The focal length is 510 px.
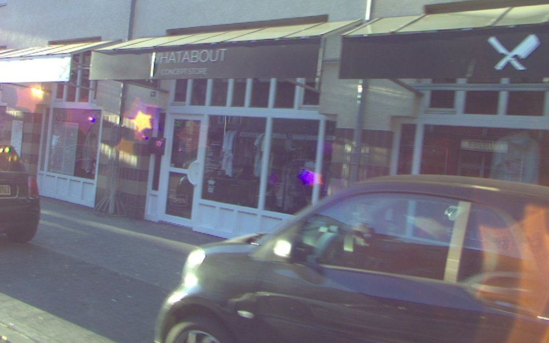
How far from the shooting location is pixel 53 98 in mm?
11966

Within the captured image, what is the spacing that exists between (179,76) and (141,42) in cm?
280

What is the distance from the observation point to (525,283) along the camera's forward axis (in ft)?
7.76

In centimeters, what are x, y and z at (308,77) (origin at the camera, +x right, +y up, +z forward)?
(42, 119, 671)

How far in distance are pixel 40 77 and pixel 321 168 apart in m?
5.97

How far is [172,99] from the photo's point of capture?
10.0 meters

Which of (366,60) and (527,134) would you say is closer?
(366,60)

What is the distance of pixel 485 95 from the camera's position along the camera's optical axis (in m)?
6.78

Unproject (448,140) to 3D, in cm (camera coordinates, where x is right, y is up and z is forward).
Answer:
(360, 64, 1132)

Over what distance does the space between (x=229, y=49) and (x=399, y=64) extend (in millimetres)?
2627

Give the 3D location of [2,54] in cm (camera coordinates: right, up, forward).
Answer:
(-761, 316, 1320)

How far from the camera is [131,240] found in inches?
331

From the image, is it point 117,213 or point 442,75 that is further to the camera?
point 117,213

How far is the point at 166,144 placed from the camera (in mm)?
9883

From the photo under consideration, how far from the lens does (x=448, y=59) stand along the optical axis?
5.88 meters

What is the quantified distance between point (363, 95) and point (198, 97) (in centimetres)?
470

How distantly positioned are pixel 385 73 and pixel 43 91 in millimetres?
8916

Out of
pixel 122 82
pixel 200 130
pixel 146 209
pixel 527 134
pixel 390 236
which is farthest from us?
pixel 200 130

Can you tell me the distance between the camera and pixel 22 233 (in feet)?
20.9

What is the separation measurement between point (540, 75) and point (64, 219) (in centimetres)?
831

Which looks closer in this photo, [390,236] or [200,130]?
[390,236]

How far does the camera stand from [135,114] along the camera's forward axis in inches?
399

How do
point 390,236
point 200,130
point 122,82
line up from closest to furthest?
point 390,236 < point 122,82 < point 200,130
